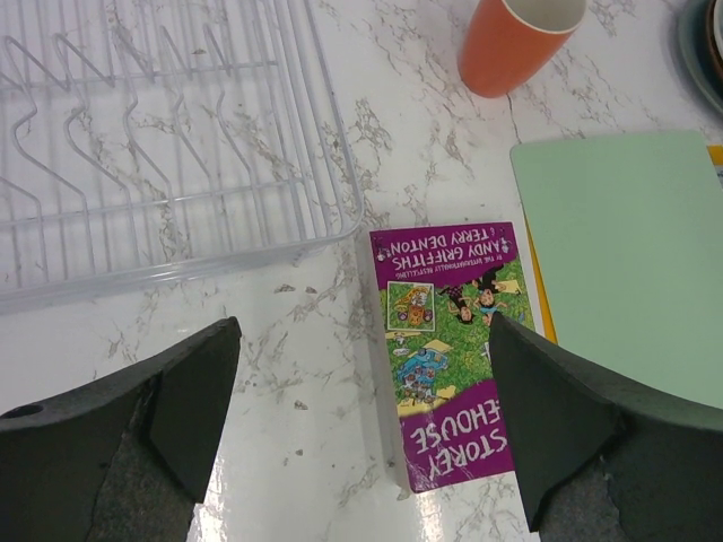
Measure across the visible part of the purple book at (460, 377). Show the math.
Physical size ~ 19.5 cm
Edge pixels: (446, 226), (471, 479)
Apparent size = sqrt((471 - 446)**2 + (479 - 226)**2) = 254 px
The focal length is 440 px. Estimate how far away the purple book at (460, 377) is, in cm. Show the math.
Distance from the camera = focal length * physical size / apparent size = 440 * 19.5 / 254 = 33.8 cm
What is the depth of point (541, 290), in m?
0.398
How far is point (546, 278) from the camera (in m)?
0.401
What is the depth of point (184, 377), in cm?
10.5
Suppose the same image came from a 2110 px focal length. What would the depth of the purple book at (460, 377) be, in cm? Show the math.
Distance from the camera = focal length * physical size / apparent size = 2110 * 19.5 / 254 = 162.0 cm
